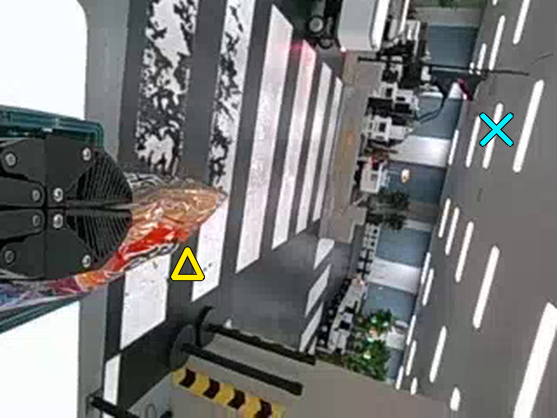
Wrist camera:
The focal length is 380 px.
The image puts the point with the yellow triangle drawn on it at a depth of 2.5 m.
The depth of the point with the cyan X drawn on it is 7.3 m.
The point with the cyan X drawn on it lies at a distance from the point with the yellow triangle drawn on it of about 7.0 m.
